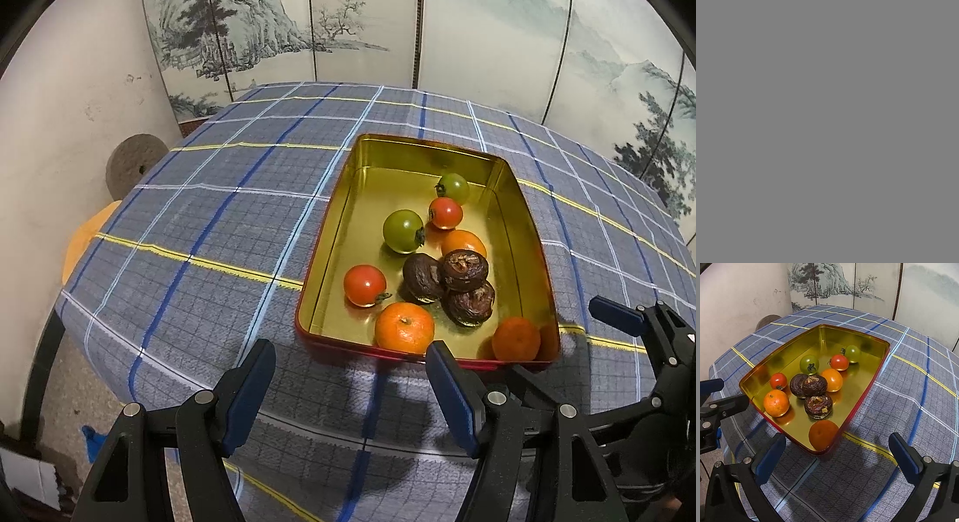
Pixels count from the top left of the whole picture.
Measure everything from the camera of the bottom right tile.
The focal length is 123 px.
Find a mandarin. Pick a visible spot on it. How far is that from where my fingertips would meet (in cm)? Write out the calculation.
Where the fingertips would meet: pixel (837, 431), depth ≈ 12.9 cm
Mandarin: pixel (823, 435), depth ≈ 12.8 cm
Forward = object depth − fingertip depth = 12.8 − 12.9 = -0.1 cm
Right of the fingertips ≈ -1.6 cm
Down from the fingertips ≈ 0.4 cm
Distance = √(forward² + right² + down²) = √((-0.1)² + (-1.6)² + 0.4²) = 1.7 cm
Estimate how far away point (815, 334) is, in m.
0.27
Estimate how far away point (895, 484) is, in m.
0.12
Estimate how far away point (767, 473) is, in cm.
6.2
